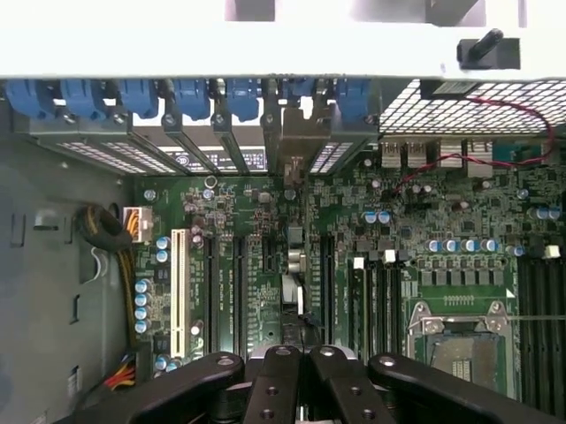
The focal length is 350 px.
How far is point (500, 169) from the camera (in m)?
0.254
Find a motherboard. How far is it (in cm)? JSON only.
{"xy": [419, 267], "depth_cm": 24.9}
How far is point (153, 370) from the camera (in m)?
0.237
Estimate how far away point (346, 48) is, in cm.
10.2
